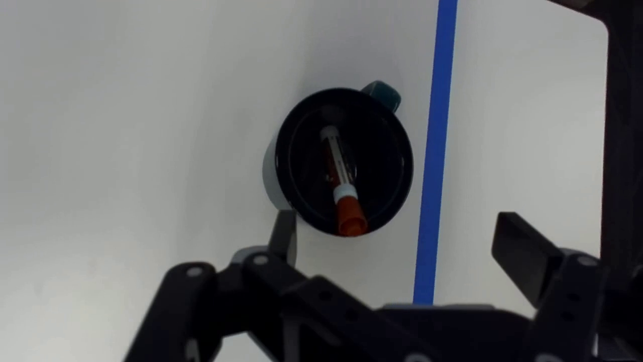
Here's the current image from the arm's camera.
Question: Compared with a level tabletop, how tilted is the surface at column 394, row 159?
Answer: Roughly 85°

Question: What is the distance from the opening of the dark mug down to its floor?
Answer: Roughly 77 millimetres

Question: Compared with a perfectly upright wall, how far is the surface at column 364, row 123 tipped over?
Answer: Roughly 8°

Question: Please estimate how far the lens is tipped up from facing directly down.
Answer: Roughly 18°

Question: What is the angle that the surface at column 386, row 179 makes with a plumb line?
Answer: Roughly 5°

